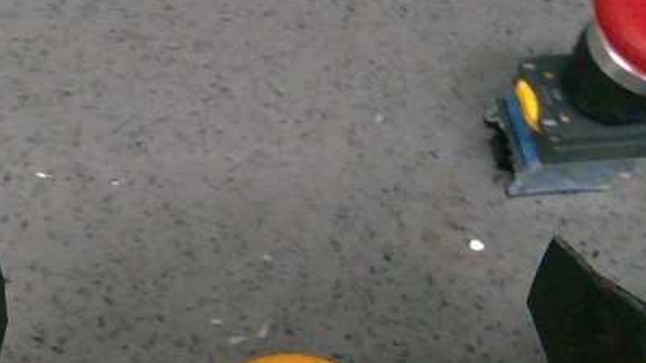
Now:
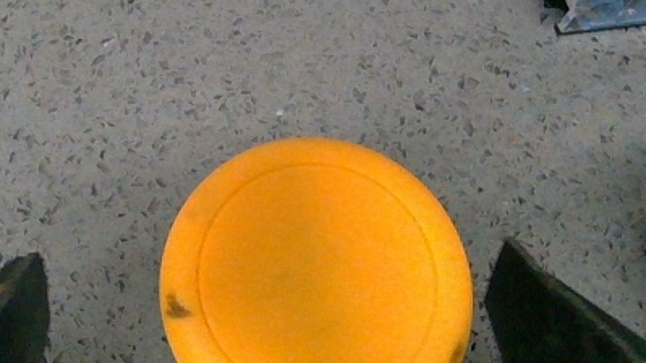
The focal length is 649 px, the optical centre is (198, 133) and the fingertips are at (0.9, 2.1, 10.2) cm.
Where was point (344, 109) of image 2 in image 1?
[322, 256]
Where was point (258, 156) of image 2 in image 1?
out of view
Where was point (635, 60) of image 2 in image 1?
[571, 223]
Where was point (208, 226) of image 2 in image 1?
out of view
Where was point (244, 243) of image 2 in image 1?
out of view
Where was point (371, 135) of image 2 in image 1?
[345, 282]
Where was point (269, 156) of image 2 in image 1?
out of view
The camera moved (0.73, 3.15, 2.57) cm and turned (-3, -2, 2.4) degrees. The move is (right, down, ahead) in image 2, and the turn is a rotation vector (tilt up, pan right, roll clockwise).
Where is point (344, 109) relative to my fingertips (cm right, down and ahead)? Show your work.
Same point in image 1: (322, 256)
Lens distortion: small
Without the rotation = (322, 256) rotated by (3, 2, -2.4) degrees = (349, 216)
Parallax in y = 216 - 109 = 107 px
Pixels from centre = 216 - 133 = 83 px
Depth = (focal length * move down - pixels from centre * move ahead) / parallax = (649 * 3.15 - 83 * 2.57) / 107 = (2044.35 - 213.31) / 107 = 1831.04 / 107 = 17.1 cm
Right of the camera = (x - centre x) * depth / focal length = (344 - 198) * 17.1 / 649 = 3.8 cm
Down from the camera = (y - centre y) * depth / focal length = (109 - 133) * 17.1 / 649 = -0.6 cm
Offset = (right, down, depth) - fingertips = (3.8, -0.6, 17.1) - (0.9, 2.1, 10.2) = (2.9, -2.7, 6.9) cm
Between the fingers? no
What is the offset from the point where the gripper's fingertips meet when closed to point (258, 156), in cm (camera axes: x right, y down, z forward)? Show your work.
Same point in image 1: out of view, so can't triangulate
Depth by eye ≈ 8.6 cm
Right of the camera = (x - centre x) * depth / focal length = (258 - 198) * 8.6 / 649 = 0.8 cm
Down from the camera = (y - centre y) * depth / focal length = (156 - 133) * 8.6 / 649 = 0.3 cm
Offset = (right, down, depth) - fingertips = (0.8, 0.3, 8.6) - (0.9, 2.1, 10.2) = (-0.1, -1.8, -1.6) cm
Between the fingers? no
